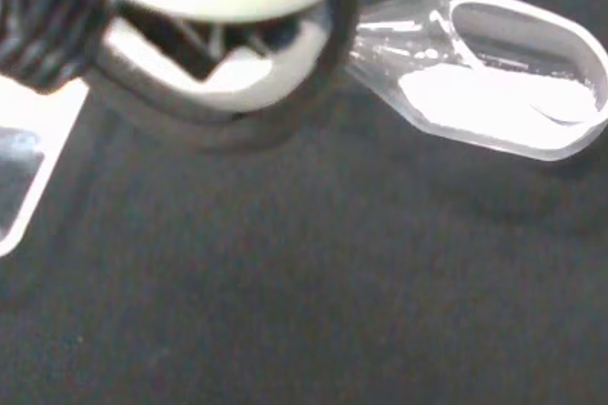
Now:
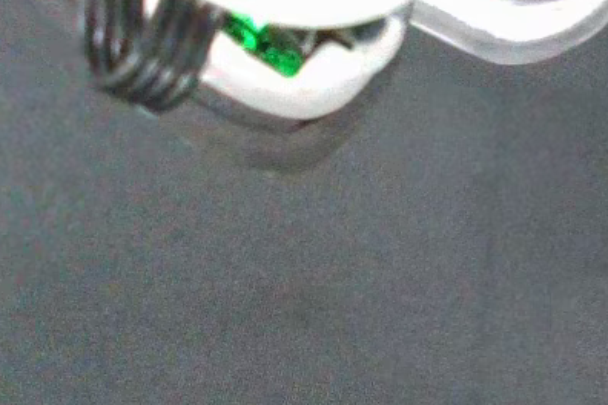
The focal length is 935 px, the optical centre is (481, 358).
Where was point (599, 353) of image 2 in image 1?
out of view
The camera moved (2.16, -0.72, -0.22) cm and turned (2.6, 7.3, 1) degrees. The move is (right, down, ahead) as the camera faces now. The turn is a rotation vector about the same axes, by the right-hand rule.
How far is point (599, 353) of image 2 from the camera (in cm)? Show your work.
Match in image 1: out of view, so can't triangulate
Estimated depth: about 24.6 cm
